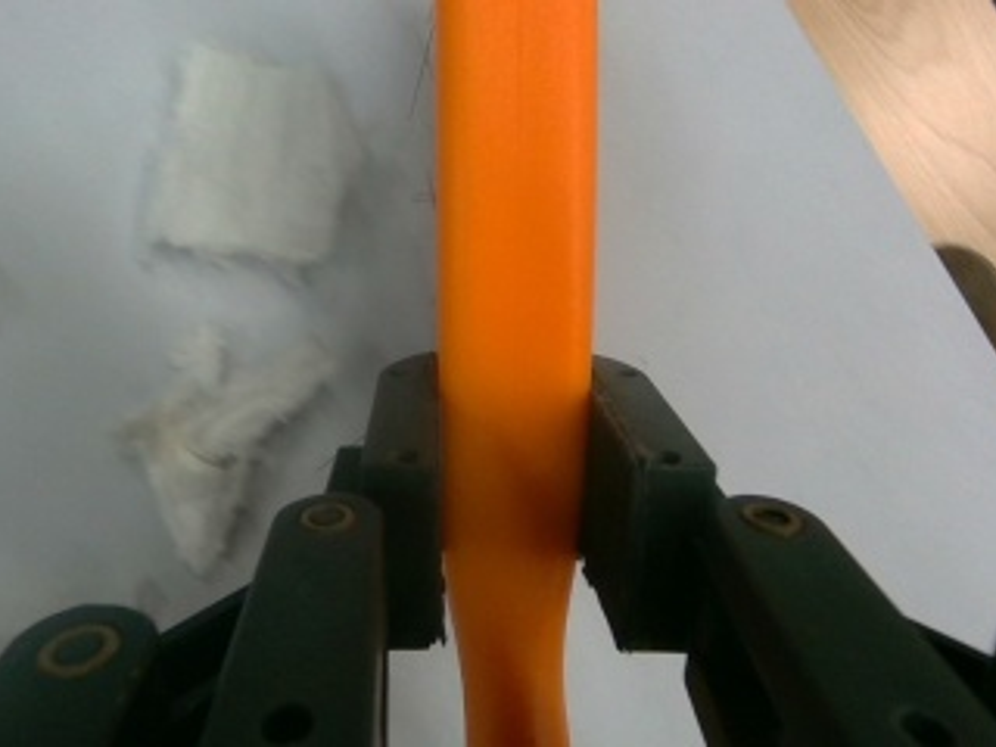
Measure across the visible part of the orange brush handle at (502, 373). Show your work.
Physical size ~ 2.0 cm
Edges: (440, 373), (589, 373)
Size in the image = 589 - 440 = 149 px
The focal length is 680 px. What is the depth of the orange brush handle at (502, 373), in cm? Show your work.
Depth = focal length * physical size / size in the image = 680 * 2.0 / 149 = 9.1 cm
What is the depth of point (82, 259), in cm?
14.7
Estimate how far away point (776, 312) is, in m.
0.187
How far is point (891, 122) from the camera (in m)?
0.225
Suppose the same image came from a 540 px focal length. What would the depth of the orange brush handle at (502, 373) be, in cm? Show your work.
Depth = focal length * physical size / size in the image = 540 * 2.0 / 149 = 7.2 cm
